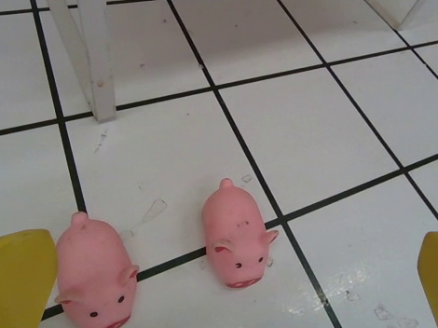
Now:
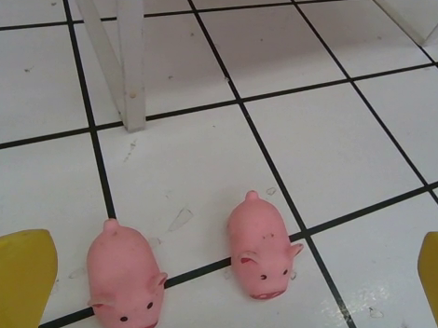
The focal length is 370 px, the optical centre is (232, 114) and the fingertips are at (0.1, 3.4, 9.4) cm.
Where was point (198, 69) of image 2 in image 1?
[170, 56]
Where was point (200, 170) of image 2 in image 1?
[174, 160]
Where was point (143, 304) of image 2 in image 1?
[114, 298]
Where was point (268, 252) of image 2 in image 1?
[243, 240]
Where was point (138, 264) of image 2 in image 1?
[108, 257]
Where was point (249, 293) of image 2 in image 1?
[224, 282]
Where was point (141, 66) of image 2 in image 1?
[106, 53]
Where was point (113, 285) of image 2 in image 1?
[81, 280]
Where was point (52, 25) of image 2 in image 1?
[16, 13]
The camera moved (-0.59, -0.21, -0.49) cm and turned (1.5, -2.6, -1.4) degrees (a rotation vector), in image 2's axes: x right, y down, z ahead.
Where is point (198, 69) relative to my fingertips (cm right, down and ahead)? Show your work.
Same point in image 1: (170, 56)
Lens distortion: small
Corrected for the turn = (170, 56) rotated by (-1.5, 2.6, 1.4) degrees = (189, 65)
Shift in x = 189 − 198 = -9 px, too small to triangulate
Depth ≈ 27.3 cm
Right of the camera = (x − centre x) × depth / focal length = (198 − 232) × 27.3 / 370 = -2.5 cm
Down from the camera = (y − centre y) × depth / focal length = (69 − 114) × 27.3 / 370 = -3.3 cm
Offset = (right, down, depth) − fingertips = (-2.5, -3.3, 27.3) − (0.1, 3.4, 9.4) = (-2.6, -6.7, 17.9) cm
Is that point where the fingertips would close? no
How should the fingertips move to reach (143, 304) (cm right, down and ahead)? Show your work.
Same point in image 1: (114, 298)
Lens distortion: small
Corrected for the turn = (114, 298) rotated by (-1.5, 2.6, 1.4) degrees = (126, 305)
Shift in x = 126 − 143 = -17 px
Pixels from centre = 126 − 232 = -106 px
Depth = (focal length × move right − pixels from centre × move ahead) / shift = (370 × (-0.59) − (-106) × (-0.49)) / (-17) = (-218.3 − 51.94) / (-17) = -270.24 / (-17) = 15.9 cm
Right of the camera = (x − centre x) × depth / focal length = (143 − 232) × 15.9 / 370 = -3.8 cm
Down from the camera = (y − centre y) × depth / focal length = (304 − 114) × 15.9 / 370 = 8.2 cm
Offset = (right, down, depth) − fingertips = (-3.8, 8.2, 15.9) − (0.1, 3.4, 9.4) = (-3.9, 4.8, 6.5) cm
Is that point where the fingertips would close? no
